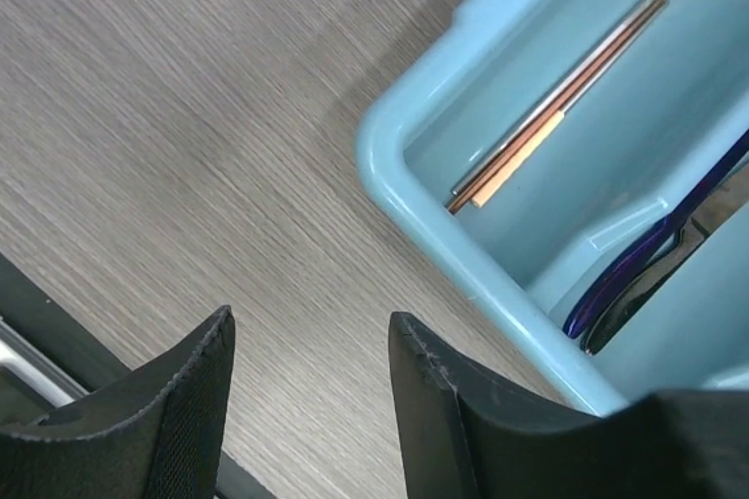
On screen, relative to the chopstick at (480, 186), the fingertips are lower.
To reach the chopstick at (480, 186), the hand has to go right.
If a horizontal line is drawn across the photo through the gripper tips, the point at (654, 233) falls above it.
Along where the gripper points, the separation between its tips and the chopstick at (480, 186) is 6.0 in.
